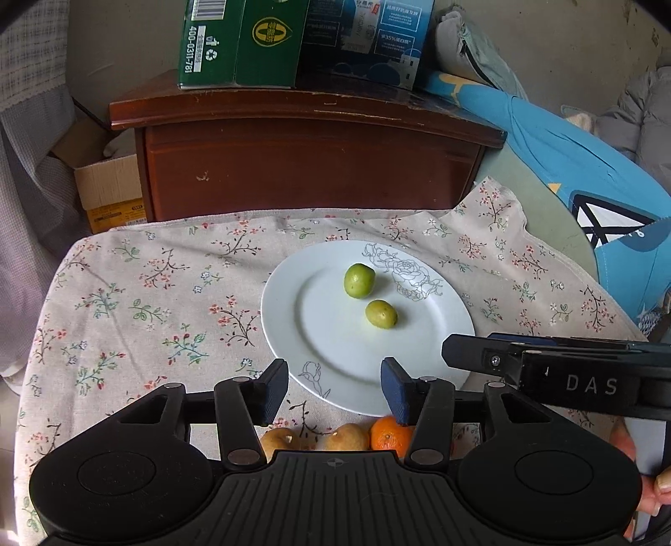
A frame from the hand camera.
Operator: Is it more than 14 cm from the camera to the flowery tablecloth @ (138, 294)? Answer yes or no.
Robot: Yes
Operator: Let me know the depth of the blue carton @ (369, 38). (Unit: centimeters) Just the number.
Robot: 40.8
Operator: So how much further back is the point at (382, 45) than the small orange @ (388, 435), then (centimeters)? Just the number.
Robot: 22.5
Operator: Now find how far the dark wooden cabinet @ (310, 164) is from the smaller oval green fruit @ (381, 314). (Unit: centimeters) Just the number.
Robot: 18.9
